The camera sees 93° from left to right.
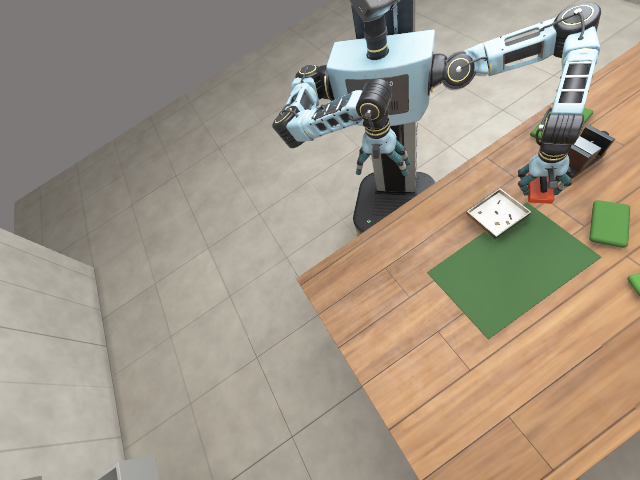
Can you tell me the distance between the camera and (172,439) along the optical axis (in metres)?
1.689

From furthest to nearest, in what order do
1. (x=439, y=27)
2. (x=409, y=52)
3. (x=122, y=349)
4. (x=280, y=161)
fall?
(x=439, y=27) > (x=280, y=161) > (x=122, y=349) > (x=409, y=52)

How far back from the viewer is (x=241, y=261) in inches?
83.15

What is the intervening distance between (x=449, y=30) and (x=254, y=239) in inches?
96.51

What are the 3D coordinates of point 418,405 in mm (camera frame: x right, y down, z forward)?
(275, 462, 856)

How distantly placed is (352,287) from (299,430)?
3.145 feet

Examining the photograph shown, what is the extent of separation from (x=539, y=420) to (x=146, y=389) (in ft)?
6.547

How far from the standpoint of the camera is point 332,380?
5.298ft

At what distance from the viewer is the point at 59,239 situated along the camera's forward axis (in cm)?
273.0

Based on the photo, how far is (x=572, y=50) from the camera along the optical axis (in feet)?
2.430

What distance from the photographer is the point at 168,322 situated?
2040 millimetres

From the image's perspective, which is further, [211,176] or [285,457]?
[211,176]

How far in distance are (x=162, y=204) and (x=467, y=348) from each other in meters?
2.521

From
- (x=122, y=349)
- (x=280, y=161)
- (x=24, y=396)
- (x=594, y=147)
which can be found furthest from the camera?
(x=280, y=161)

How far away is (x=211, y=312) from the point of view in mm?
1990

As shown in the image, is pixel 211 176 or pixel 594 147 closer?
pixel 594 147

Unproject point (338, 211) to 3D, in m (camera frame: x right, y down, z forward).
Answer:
(0.126, -0.195, 2.092)

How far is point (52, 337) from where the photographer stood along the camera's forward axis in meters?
1.764

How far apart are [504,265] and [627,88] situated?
2.858 feet

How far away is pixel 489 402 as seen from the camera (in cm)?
81.7

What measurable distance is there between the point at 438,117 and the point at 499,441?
207.2 cm

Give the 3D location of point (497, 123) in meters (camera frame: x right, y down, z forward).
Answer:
(1.207, -0.792, 2.083)

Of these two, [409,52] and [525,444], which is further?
[409,52]
